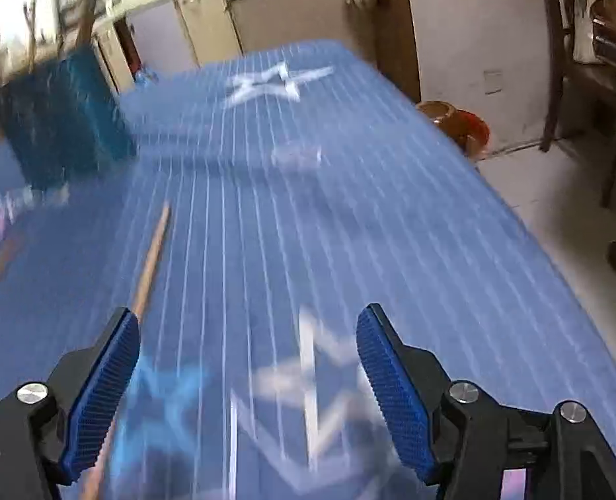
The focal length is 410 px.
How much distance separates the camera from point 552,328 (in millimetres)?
173

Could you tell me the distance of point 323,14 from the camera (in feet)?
4.406

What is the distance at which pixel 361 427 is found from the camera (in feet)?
0.531

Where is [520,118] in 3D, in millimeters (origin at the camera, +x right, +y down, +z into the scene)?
(908, -510, 1474)

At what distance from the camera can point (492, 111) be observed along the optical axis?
4.684ft

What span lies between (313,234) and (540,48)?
1.576 meters

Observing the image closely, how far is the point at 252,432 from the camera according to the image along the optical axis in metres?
0.168

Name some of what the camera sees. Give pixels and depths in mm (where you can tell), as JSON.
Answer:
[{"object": "blue-tinted mesh utensil holder", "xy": [63, 111]}, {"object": "wooden chair", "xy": [564, 32], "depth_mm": 1158}]

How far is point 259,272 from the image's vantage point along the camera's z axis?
24.4 centimetres

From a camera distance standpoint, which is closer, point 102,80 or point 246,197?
point 246,197

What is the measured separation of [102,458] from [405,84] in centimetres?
149.1

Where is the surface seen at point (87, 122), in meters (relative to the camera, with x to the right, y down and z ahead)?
(-0.219, -0.125, 0.350)

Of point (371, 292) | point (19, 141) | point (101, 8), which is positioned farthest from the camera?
point (101, 8)

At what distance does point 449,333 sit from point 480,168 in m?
1.510

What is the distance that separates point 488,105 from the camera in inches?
55.41

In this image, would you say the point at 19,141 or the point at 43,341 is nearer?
the point at 43,341

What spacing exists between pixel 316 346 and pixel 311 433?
4.7cm

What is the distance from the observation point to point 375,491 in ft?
0.457
